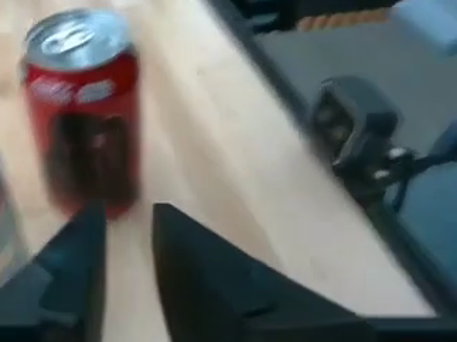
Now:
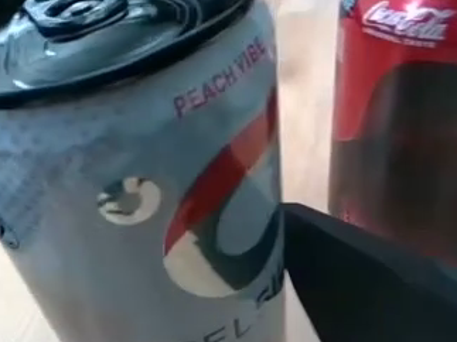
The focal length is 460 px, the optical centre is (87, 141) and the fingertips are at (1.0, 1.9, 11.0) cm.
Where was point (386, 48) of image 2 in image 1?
[46, 106]
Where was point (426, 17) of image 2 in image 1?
[60, 89]
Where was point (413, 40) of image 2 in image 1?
[57, 102]
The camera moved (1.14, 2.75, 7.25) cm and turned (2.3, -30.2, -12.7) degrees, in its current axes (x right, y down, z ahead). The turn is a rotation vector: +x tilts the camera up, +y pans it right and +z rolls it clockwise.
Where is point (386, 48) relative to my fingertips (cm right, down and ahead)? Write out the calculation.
Match in image 1: (46, 106)
Lens distortion: small
With the camera's turn undone = (46, 106) rotated by (-2.3, 30.2, 12.7) degrees = (308, 142)
Parallax in y = 142 − 48 = 94 px
Pixels from centre = 142 − 141 = 1 px
Depth = (focal length × move down − pixels from centre × move ahead) / parallax = (460 × 2.75 − 1 × 7.25) / 94 = (1265 − 7.25) / 94 = 1257.75 / 94 = 13.4 cm
Right of the camera ≈ 8.9 cm
Down from the camera ≈ -2.7 cm
From the fingertips = (right, down, depth) − fingertips = (8.9, -2.7, 13.4) − (1.0, 1.9, 11.0) = (7.9, -4.6, 2.4) cm
Is that point where the fingertips would close? no
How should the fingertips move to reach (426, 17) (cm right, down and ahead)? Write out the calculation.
Match in image 1: (60, 89)
Lens distortion: small
With the camera's turn undone = (60, 89) rotated by (-2.3, 30.2, 12.7) degrees = (329, 127)
Parallax in y = 127 − 17 = 110 px
Pixels from centre = 127 − 141 = -14 px
Depth = (focal length × move down − pixels from centre × move ahead) / parallax = (460 × 2.75 − (-14) × 7.25) / 110 = (1265 − (-101.5)) / 110 = 1366.5 / 110 = 12.4 cm
Right of the camera ≈ 9.3 cm
Down from the camera ≈ -3.4 cm
From the fingertips = (right, down, depth) − fingertips = (9.3, -3.4, 12.4) − (1.0, 1.9, 11.0) = (8.3, -5.3, 1.4) cm
Is that point where the fingertips would close? no
